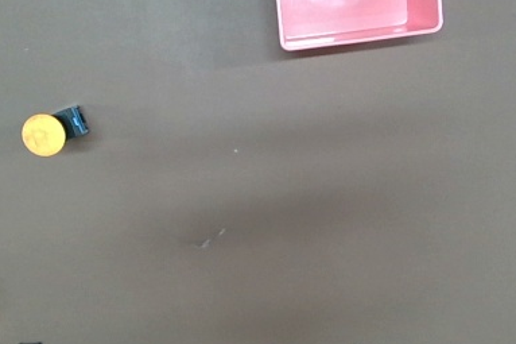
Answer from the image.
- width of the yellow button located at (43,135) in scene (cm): 4
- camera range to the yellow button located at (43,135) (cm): 47
